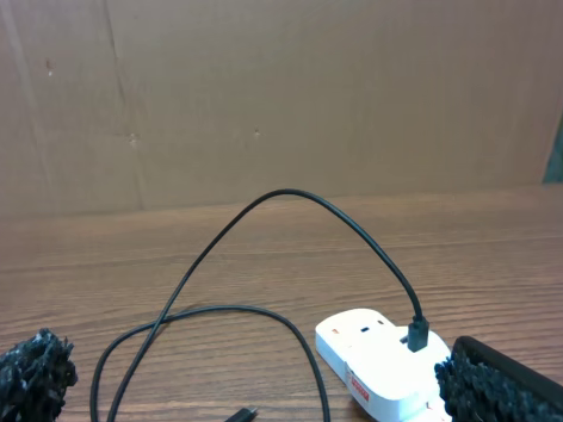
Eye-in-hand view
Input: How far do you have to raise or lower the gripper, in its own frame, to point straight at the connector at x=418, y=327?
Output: Down 0.103 m.
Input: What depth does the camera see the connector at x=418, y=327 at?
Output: ~0.254 m.
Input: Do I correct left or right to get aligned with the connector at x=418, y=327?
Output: Right.
